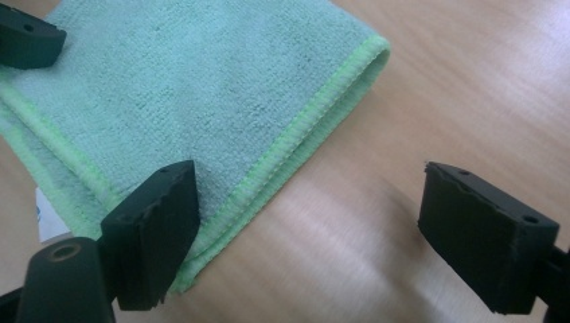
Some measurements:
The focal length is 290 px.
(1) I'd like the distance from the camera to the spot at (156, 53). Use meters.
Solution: 0.110
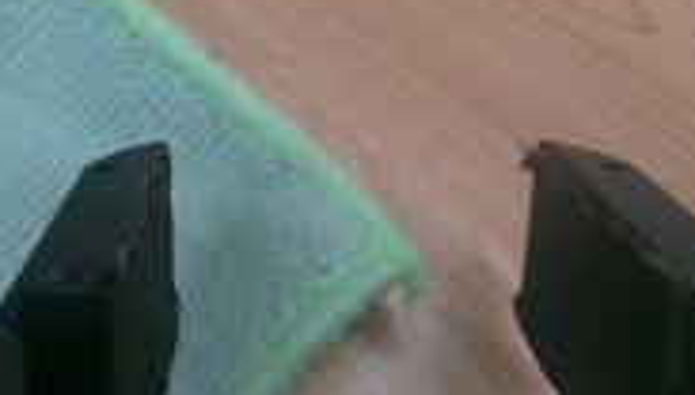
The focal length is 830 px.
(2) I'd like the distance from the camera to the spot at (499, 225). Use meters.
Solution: 0.131
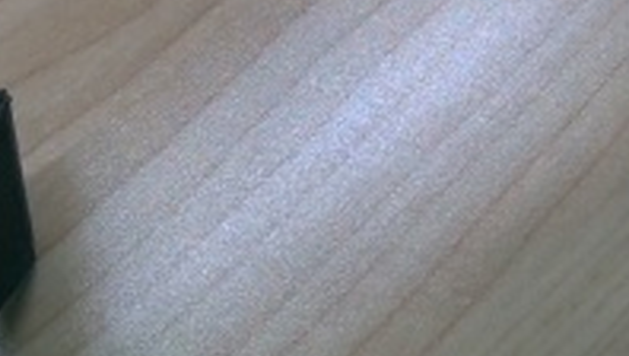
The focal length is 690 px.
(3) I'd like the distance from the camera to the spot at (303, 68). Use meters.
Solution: 0.105
